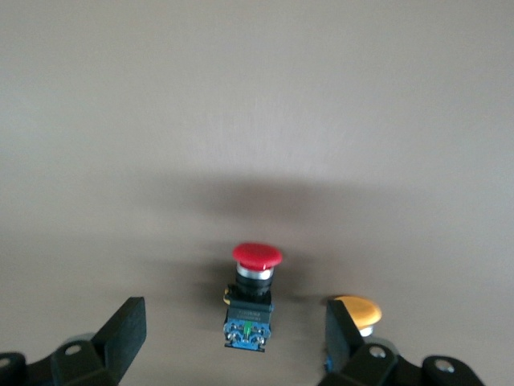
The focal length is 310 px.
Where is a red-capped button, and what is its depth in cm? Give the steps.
Position in the image: (257, 256)
Edge pixels: (232, 254), (281, 259)
Size in the image = sqrt((281 - 232)**2 + (259 - 254)**2) = 49 px
True size ~ 3.5 cm
Depth = focal length * true size / size in the image = 310 * 3.5 / 49 = 22.1 cm
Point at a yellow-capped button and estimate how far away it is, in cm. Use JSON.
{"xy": [359, 311], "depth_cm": 22.7}
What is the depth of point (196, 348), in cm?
25.7
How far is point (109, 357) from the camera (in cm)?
11.5
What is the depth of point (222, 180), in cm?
23.7
